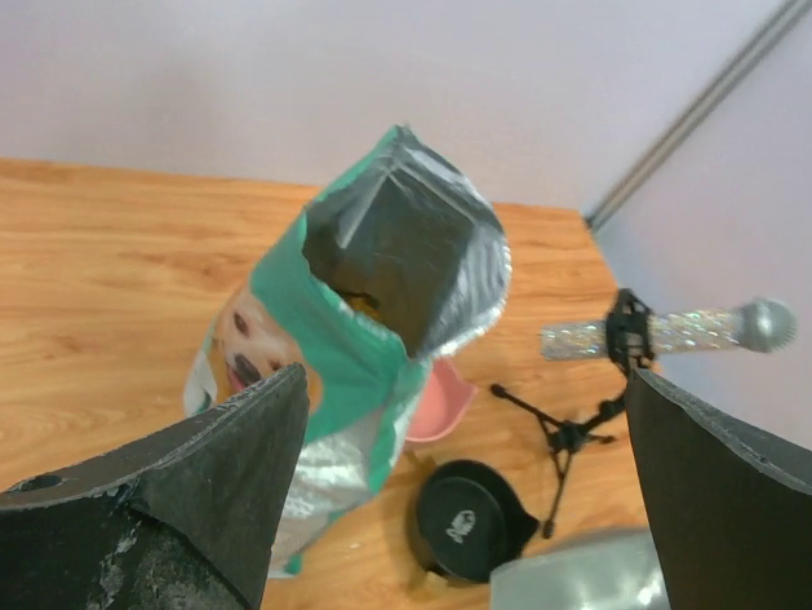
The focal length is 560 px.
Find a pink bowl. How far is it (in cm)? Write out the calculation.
Position in the image: (448, 393)
Endpoints: (430, 441), (457, 372)
Apparent span = √((457 - 430)² + (441 - 372)²) = 74 px
Physical span ≈ 9.1 cm
Distance from the camera = focal length · physical span / apparent span = 560 · 9.1 / 74 = 68.9 cm
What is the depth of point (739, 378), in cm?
88.6
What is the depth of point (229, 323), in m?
0.334
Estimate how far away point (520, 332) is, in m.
0.832
